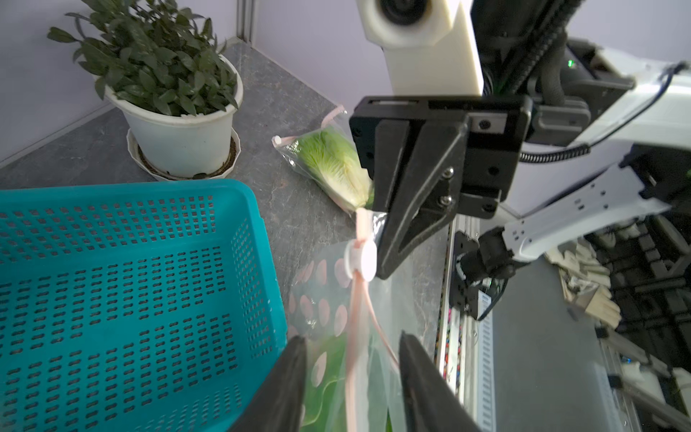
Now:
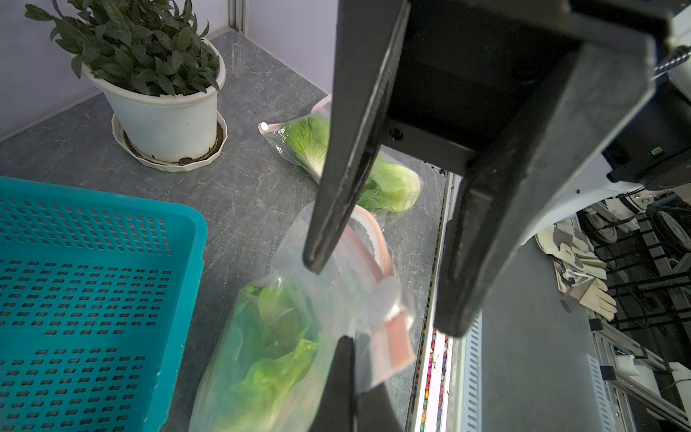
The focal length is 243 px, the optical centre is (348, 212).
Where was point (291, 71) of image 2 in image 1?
[300, 81]
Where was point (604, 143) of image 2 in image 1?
moved
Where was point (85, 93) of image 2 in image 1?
[97, 108]
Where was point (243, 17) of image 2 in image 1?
[251, 27]
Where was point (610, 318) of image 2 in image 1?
[615, 325]
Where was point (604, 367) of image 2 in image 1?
[611, 376]
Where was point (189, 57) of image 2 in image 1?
[210, 76]
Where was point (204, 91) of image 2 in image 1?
[223, 109]
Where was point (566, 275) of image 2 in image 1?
[571, 284]
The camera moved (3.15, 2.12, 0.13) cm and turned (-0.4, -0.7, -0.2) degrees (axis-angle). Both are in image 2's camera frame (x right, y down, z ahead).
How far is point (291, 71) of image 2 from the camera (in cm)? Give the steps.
Same point in image 1: (300, 81)
Lens distortion: small, but non-square pixels can throw off triangulation
Depth by eye ≈ 66.2 cm
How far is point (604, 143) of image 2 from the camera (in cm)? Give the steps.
Same point in image 1: it moved, so can't triangulate
Depth by eye ≈ 5.4 cm
